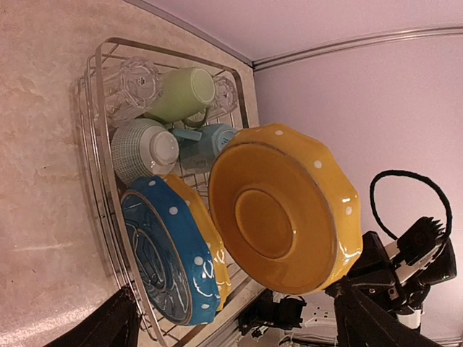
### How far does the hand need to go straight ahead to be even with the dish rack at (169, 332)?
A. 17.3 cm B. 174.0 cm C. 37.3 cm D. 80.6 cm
A

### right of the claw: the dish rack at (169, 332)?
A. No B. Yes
A

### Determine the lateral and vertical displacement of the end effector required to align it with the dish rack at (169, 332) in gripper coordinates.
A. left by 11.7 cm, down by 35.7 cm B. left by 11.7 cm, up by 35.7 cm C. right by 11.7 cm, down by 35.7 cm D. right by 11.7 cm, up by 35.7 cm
A

